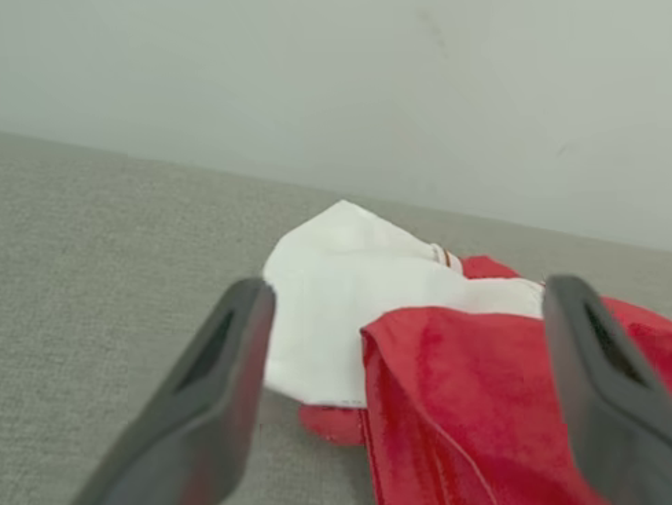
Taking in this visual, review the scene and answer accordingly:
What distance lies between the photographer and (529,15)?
577mm

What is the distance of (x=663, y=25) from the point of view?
58.5 cm

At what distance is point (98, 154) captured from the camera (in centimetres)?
40.4

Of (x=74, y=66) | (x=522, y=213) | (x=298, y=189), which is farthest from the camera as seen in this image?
(x=522, y=213)

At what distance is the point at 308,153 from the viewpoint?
2.065 feet

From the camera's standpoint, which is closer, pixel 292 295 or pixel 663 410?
pixel 663 410

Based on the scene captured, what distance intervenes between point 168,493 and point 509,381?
147 mm

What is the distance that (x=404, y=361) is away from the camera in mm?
202

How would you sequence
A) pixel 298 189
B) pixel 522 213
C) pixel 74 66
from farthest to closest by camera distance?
1. pixel 522 213
2. pixel 74 66
3. pixel 298 189

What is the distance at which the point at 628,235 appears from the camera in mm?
692

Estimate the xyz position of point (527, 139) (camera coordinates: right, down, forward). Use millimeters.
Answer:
(186, -109, 634)

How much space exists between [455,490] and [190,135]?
483 millimetres

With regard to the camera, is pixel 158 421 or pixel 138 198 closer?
pixel 158 421

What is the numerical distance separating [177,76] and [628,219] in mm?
469

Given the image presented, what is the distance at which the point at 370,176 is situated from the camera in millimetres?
644

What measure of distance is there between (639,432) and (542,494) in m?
0.141

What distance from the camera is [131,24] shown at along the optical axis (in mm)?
566

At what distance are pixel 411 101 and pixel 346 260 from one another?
40.4 cm

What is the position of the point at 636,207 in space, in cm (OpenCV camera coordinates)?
(31.6, -4.8, 67.7)

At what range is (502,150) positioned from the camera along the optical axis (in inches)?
25.14

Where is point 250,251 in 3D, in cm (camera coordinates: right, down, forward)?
(-4.1, -0.1, 33.7)

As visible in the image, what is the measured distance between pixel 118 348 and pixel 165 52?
38.2 centimetres

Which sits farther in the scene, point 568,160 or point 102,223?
point 568,160
